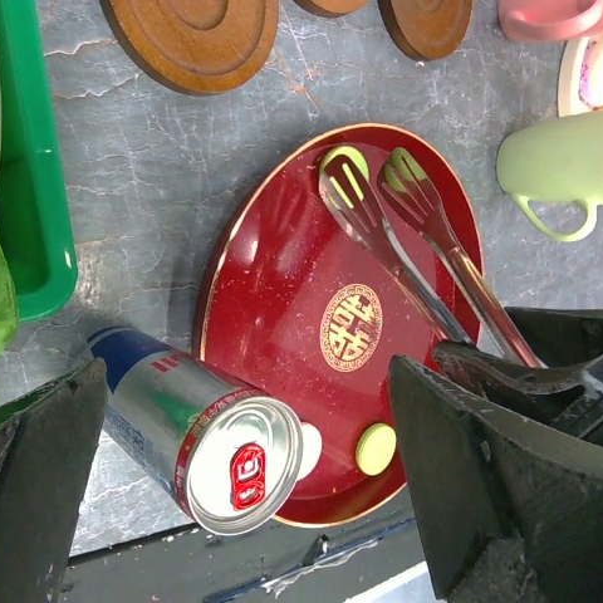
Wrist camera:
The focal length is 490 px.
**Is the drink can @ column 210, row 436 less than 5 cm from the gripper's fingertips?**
yes

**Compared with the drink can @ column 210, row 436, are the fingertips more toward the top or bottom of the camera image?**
top

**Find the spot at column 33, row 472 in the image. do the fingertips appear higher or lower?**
higher

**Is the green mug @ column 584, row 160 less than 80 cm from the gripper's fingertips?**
yes

